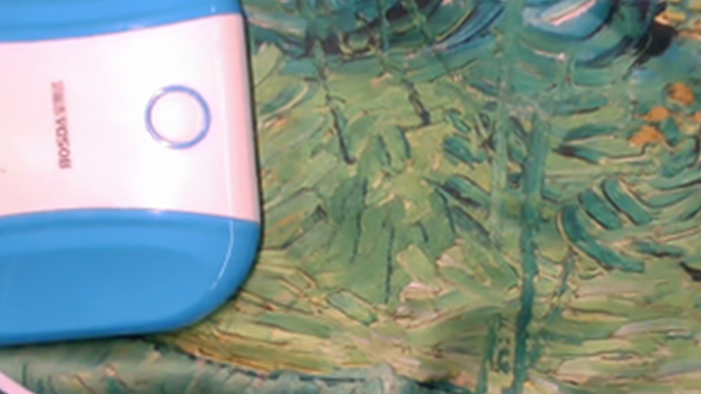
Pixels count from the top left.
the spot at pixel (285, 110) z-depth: 18 inches
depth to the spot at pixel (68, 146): 17 inches
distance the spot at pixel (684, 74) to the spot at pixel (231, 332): 9 inches
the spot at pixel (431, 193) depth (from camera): 18 inches
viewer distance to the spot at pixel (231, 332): 18 inches
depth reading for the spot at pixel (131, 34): 17 inches
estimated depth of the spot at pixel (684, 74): 18 inches
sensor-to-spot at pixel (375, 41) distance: 18 inches
